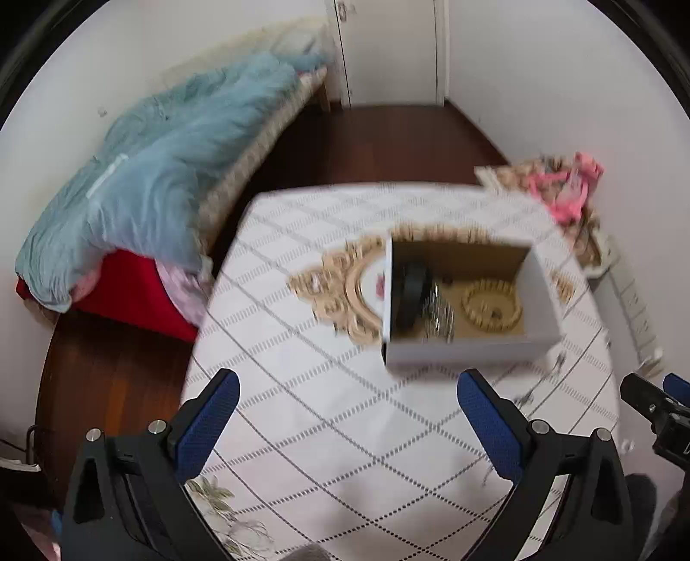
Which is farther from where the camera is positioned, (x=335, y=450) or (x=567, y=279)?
(x=567, y=279)

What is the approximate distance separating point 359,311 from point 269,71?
1413 millimetres

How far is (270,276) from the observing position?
1.171 ft

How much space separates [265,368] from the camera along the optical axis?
28.2 centimetres

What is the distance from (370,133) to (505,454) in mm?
1872

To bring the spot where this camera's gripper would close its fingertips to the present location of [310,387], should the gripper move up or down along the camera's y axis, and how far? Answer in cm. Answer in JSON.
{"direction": "down", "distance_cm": 6.5}

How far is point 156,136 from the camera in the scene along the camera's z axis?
707mm

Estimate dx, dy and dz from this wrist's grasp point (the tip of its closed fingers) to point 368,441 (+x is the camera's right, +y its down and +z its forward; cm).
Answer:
(2.1, 10.9, 9.8)

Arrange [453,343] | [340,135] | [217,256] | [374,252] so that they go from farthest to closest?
[340,135], [217,256], [374,252], [453,343]

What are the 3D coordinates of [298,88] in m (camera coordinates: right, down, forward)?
(-0.242, -1.027, 1.024)

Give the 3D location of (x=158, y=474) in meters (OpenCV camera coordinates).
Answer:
(-0.048, 0.046, 0.042)

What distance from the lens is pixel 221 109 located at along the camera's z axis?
57.8 cm

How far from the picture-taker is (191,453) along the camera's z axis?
0.06 m

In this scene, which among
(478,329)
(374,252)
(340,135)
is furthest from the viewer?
(340,135)

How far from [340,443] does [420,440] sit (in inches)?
3.09

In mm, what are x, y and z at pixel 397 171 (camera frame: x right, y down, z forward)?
(264, -625, 1247)

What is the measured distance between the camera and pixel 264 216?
0.43m

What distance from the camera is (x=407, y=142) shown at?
1.44 metres

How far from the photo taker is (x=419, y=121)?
1638 mm

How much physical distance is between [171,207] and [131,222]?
81 millimetres

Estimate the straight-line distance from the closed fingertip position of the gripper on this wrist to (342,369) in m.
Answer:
0.15

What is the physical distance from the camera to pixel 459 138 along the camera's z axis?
4.747 ft

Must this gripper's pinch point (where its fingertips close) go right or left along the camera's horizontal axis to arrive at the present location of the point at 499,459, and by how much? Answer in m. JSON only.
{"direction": "right", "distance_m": 0.051}

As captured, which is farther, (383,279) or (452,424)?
(383,279)

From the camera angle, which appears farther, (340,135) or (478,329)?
(340,135)

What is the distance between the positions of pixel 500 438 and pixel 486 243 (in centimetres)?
24.4

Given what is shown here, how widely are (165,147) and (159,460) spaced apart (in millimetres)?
579
